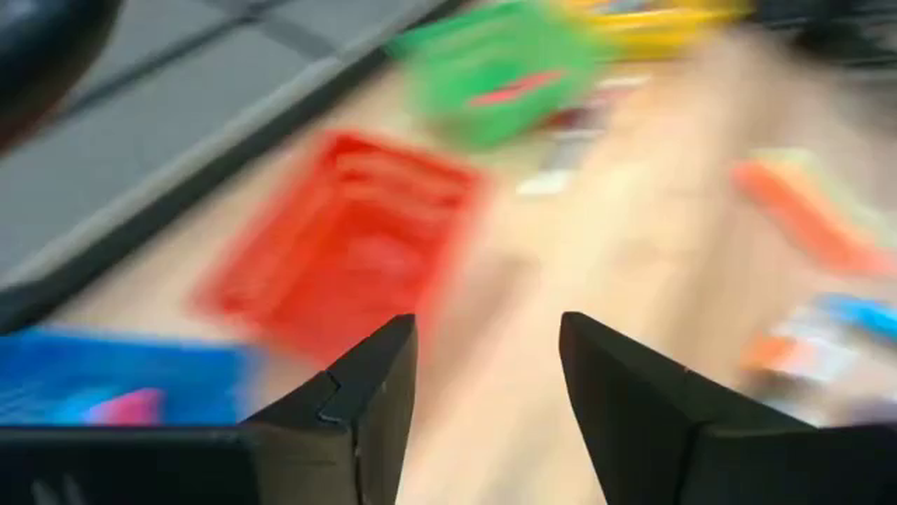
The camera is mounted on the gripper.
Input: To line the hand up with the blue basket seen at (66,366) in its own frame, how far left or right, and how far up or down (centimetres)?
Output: 19.9 centimeters to the left, 7.1 centimeters down
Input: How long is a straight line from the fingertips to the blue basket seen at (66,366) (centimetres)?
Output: 23.0 centimeters
